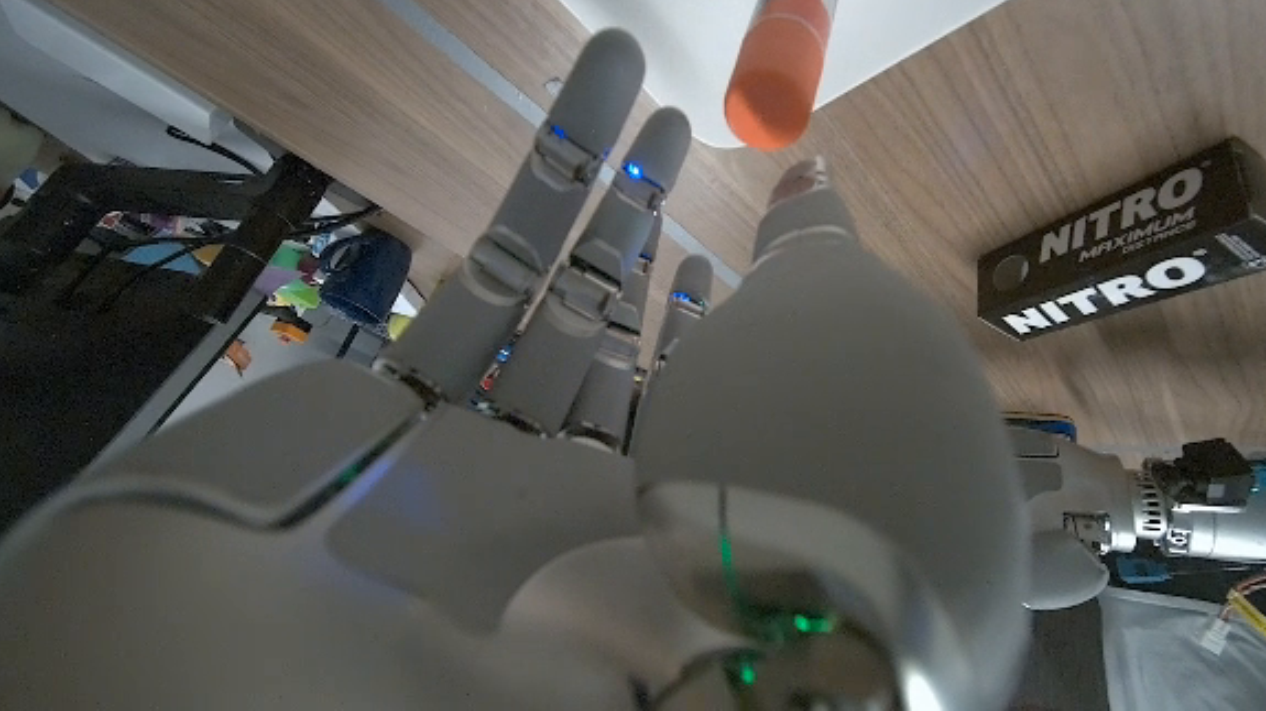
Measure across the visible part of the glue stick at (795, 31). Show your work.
True size ≈ 2.3 cm
Endpoints: (752, 21), (827, 39)
Size in pixels = √((827 - 752)² + (39 - 21)²) = 77 px
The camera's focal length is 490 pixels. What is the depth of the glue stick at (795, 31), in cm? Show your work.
Distance from the camera = focal length · true size / size in pixels = 490 · 2.3 / 77 = 14.6 cm
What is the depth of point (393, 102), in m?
0.355
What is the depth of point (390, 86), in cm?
34.2
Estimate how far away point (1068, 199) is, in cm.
27.4
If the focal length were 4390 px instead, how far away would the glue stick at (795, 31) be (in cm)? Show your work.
Distance from the camera = focal length · true size / size in pixels = 4390 · 2.3 / 77 = 131.1 cm
